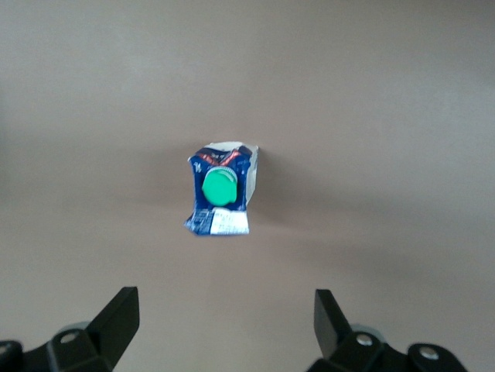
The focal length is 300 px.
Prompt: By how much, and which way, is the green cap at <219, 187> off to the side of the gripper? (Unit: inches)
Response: left by 0.6

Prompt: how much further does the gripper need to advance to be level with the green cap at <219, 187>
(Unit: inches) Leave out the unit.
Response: 4.5

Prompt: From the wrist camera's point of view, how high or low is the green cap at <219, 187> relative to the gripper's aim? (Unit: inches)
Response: up by 1.8

